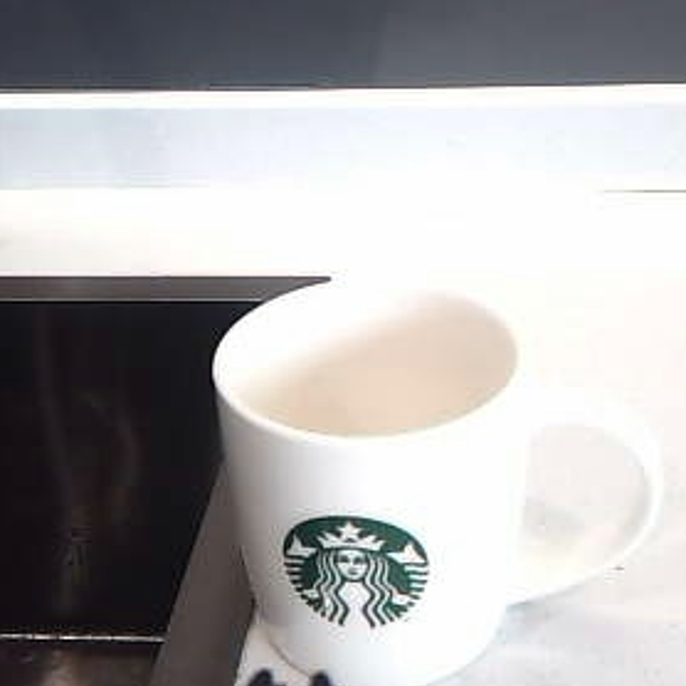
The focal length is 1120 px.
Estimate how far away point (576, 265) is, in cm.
54.0
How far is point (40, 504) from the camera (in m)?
0.56
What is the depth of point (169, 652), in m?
0.33
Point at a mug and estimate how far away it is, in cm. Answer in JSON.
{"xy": [383, 413], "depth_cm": 35.0}
